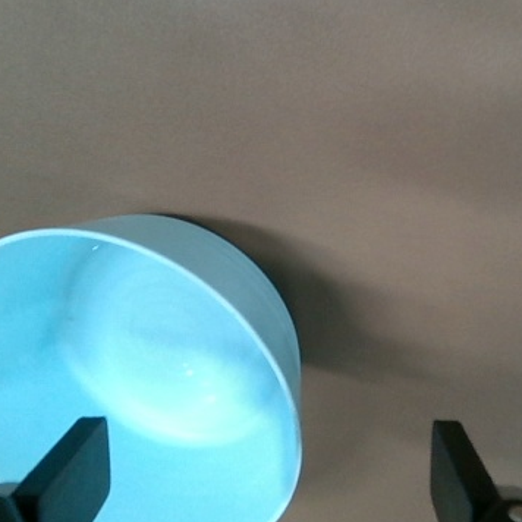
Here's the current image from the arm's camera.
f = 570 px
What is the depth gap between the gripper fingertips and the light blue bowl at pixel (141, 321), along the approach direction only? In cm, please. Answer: about 4.3 centimeters
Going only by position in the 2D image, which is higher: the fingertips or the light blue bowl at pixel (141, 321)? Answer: the light blue bowl at pixel (141, 321)
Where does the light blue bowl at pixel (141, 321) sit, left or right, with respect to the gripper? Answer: left
